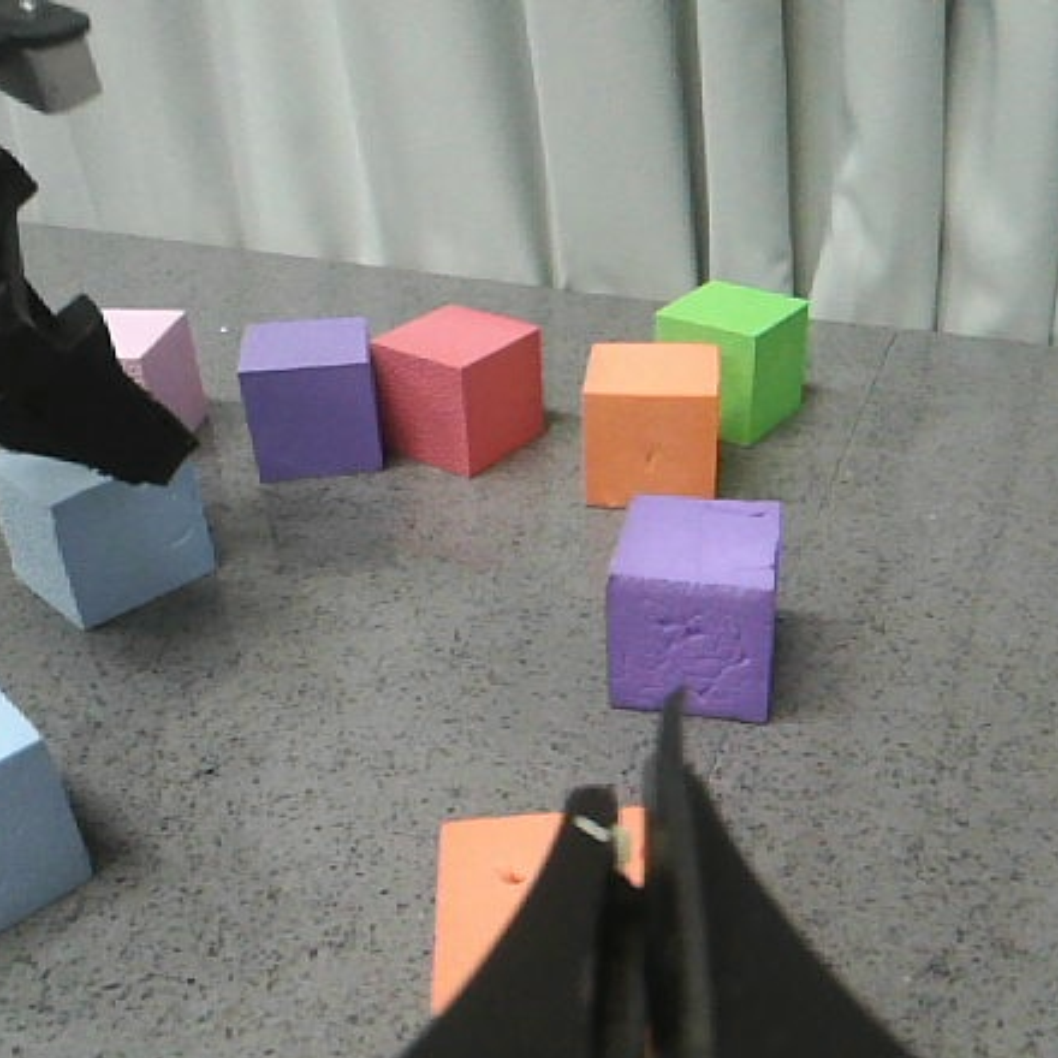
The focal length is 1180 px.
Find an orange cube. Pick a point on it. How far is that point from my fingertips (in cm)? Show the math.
Where the fingertips would meet: at (648, 874), depth ≈ 11.7 cm
Orange cube: at (650, 395), depth ≈ 53.1 cm
Ahead = object depth - fingertip depth = 53.1 - 11.7 = 41.4 cm
Right of the fingertips ≈ 1.2 cm
Down from the fingertips ≈ -10.1 cm
Distance = √(ahead² + right² + down²) = √(41.4² + 1.2² + (-10.1)²) = 42.6 cm
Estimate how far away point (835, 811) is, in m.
0.394
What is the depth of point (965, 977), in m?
0.340
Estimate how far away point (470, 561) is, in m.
0.526
